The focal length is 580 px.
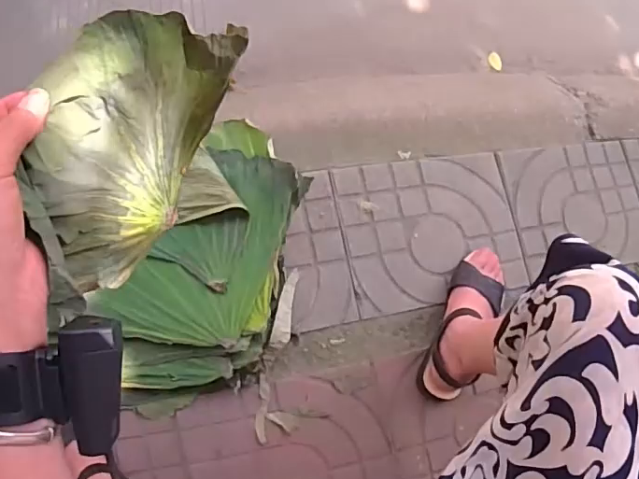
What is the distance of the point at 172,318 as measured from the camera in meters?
0.727

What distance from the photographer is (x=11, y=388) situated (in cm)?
24.3

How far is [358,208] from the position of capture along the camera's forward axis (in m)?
0.876

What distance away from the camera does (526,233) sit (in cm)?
93.2

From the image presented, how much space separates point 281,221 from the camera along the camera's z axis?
0.758 metres

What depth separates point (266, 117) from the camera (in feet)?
2.992

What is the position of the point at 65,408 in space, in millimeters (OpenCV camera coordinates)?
(-133, 84, 265)

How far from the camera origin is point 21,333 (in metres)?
0.258

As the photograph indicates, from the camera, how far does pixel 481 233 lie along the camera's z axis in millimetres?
908

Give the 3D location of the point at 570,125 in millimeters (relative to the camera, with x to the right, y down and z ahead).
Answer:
(473, -224, 1009)

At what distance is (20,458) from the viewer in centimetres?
23.8

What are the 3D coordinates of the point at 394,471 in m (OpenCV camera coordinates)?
(0.104, 0.345, 0.798)
